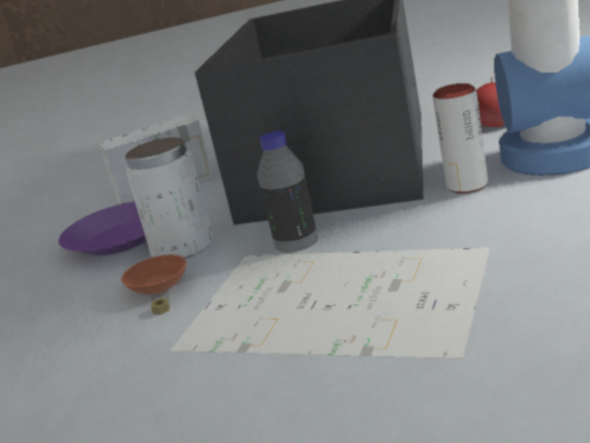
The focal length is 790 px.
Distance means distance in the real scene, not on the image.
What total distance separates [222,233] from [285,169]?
0.596 ft

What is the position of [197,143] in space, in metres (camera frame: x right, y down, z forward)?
(-0.157, -0.127, 1.265)

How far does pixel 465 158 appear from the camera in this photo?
100.5 centimetres

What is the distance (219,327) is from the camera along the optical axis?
83.9cm

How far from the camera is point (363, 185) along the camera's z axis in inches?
41.04

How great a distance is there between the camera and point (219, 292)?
913 millimetres

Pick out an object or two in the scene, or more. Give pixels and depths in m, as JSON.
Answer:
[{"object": "can", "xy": [461, 138], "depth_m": 0.995}, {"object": "plate", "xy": [106, 232], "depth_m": 1.161}, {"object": "bottle", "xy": [285, 196], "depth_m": 0.944}]

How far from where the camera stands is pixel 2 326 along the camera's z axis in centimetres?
94.9

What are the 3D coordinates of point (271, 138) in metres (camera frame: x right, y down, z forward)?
(-0.028, -0.099, 0.934)

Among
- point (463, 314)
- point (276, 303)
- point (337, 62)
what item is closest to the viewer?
point (463, 314)

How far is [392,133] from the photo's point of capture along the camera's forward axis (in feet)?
3.306

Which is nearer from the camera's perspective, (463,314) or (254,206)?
(463,314)

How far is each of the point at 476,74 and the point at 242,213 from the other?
68.1 centimetres

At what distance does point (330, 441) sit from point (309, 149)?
0.477 meters

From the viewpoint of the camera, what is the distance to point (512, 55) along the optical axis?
1.016 m

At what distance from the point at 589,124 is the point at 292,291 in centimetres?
48.0

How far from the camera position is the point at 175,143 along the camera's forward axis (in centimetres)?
99.8

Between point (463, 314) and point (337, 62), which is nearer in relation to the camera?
point (463, 314)
